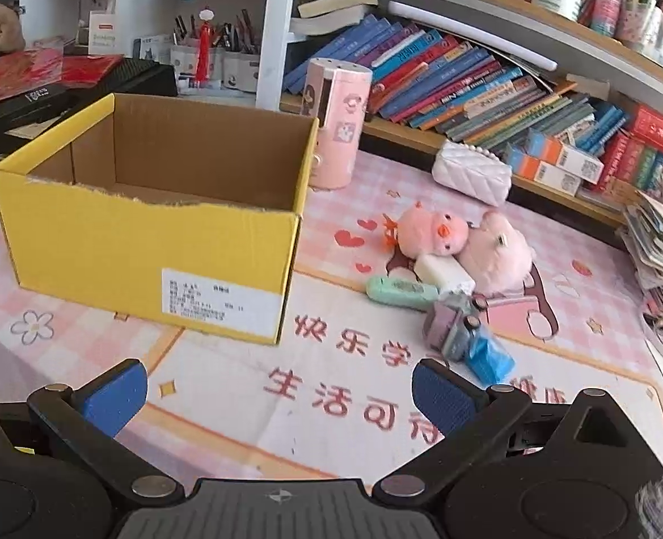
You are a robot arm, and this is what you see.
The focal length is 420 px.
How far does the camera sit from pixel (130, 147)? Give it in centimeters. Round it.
Somewhere near 44 centimeters.
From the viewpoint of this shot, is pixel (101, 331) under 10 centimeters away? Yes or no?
No
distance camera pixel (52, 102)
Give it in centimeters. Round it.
I'd estimate 56 centimeters.
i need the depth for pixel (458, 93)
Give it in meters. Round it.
It's 0.68 meters away.
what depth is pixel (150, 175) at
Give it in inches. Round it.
I'd estimate 18 inches.
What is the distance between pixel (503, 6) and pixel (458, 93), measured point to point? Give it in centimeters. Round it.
18 centimeters
